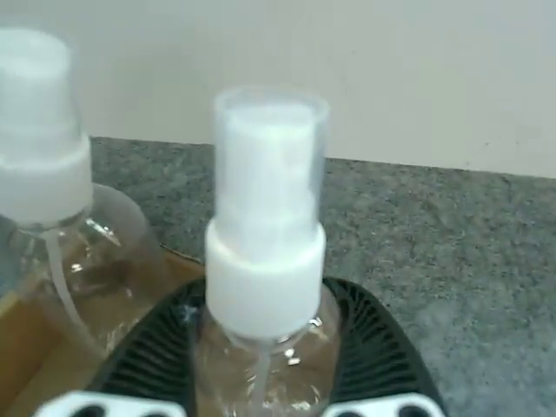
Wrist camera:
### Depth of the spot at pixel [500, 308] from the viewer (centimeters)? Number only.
19.7

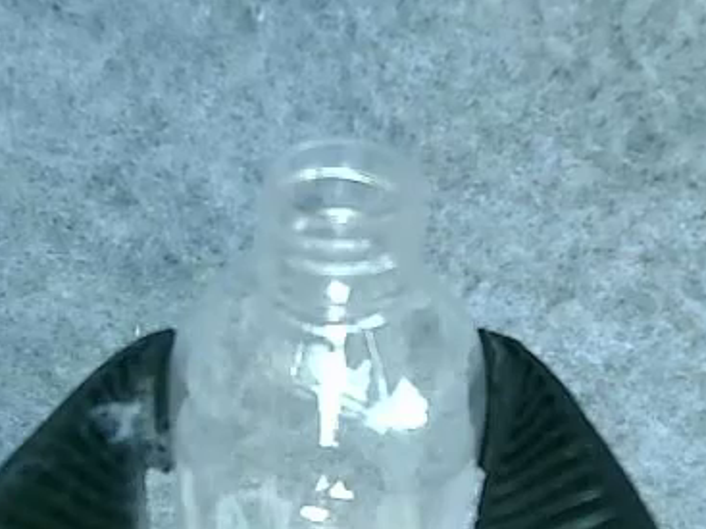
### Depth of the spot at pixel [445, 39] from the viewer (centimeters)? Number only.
15.8

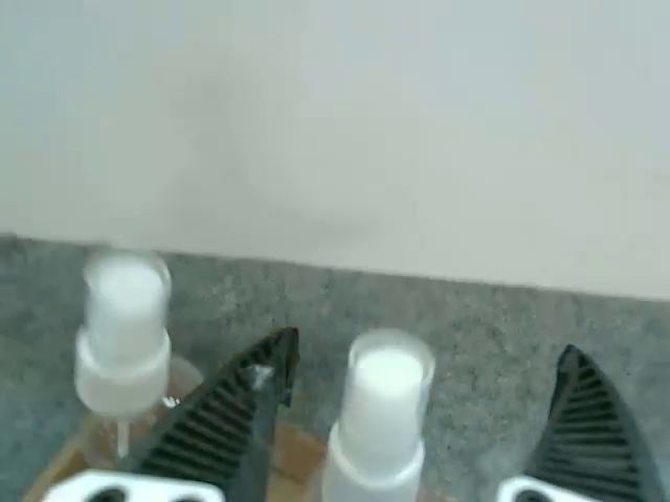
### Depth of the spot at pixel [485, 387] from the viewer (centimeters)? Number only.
24.9

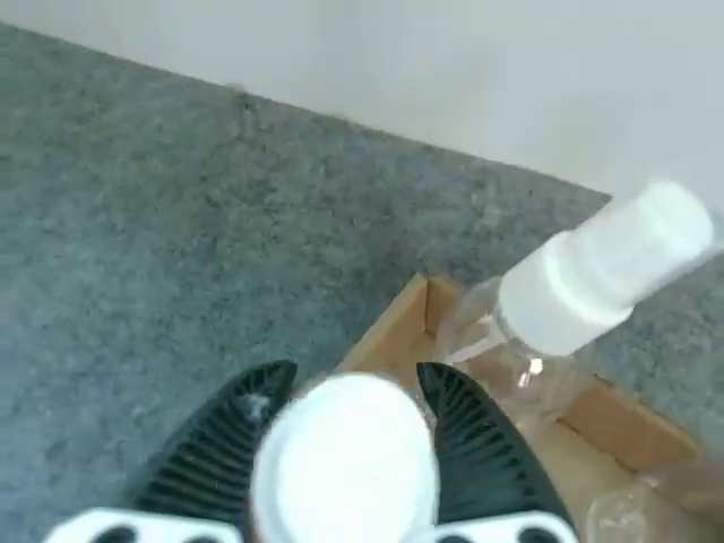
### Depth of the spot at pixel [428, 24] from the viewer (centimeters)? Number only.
22.5

